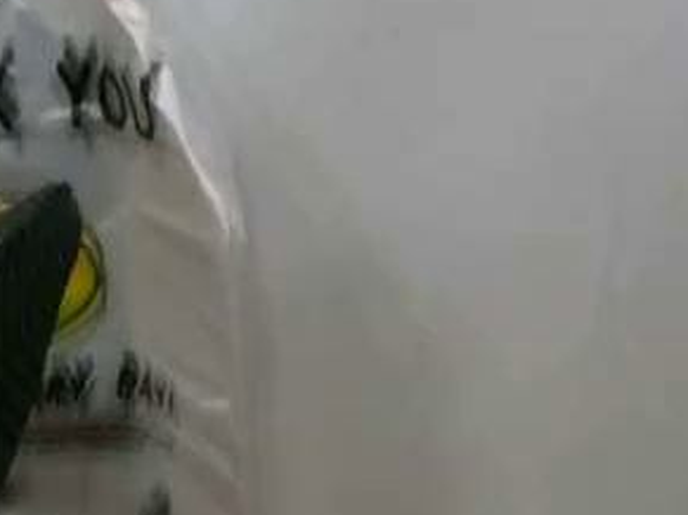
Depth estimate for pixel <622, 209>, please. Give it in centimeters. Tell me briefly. That's 49.7 cm.
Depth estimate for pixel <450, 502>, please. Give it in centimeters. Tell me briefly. That's 54.7 cm.
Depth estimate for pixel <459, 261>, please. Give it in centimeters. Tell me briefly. That's 50.2 cm.
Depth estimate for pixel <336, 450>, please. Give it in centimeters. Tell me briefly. That's 53.4 cm.
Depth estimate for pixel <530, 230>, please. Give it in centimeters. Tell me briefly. That's 49.8 cm.
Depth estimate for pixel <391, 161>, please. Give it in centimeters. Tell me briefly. That's 48.3 cm.
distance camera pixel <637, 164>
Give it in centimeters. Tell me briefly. Somewhere near 48.9 cm.
